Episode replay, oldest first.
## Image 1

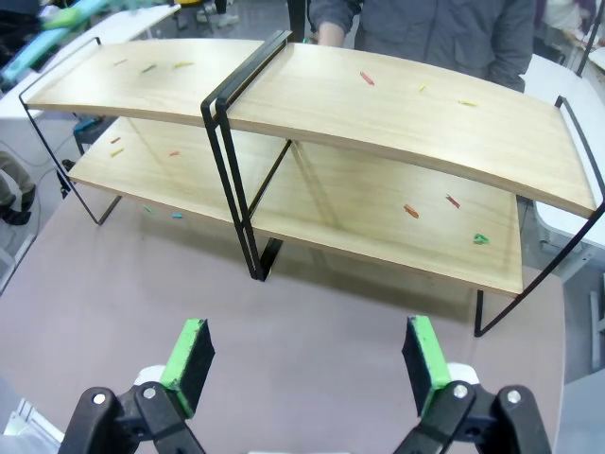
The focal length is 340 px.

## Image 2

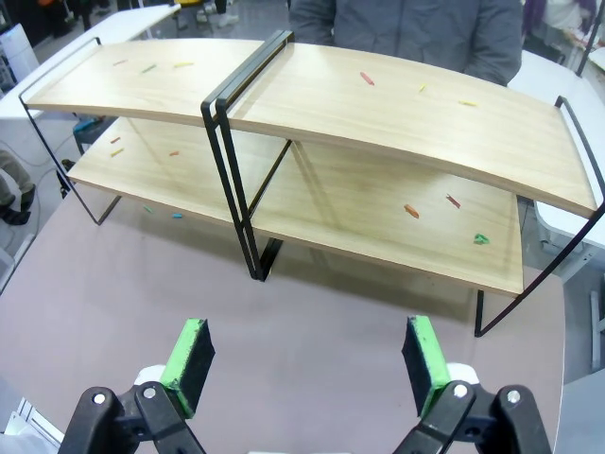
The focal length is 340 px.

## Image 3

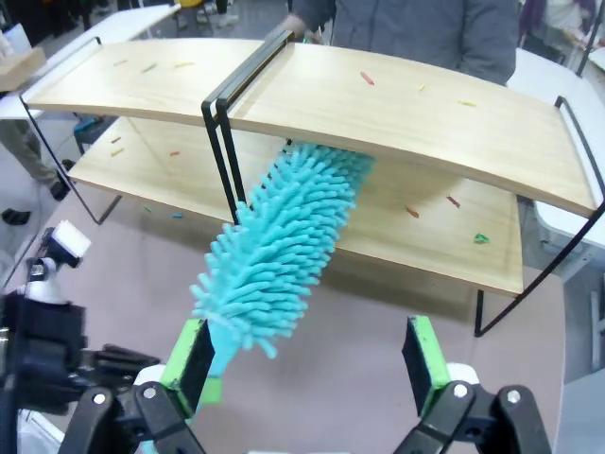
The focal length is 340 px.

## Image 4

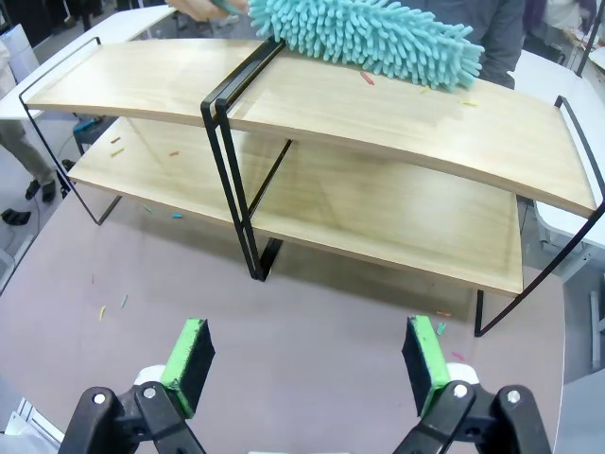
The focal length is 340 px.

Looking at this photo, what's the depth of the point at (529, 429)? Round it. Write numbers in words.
seven centimetres
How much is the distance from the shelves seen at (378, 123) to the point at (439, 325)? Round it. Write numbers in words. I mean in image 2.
thirty-eight centimetres
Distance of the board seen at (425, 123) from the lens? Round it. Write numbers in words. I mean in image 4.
thirty-one centimetres
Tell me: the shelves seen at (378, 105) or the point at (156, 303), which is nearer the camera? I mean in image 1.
the shelves seen at (378, 105)
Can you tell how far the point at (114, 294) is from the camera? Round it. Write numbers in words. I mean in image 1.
fifty-nine centimetres
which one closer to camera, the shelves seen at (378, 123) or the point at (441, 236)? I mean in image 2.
the shelves seen at (378, 123)
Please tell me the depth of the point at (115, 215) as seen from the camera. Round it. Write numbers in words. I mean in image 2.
seventy centimetres
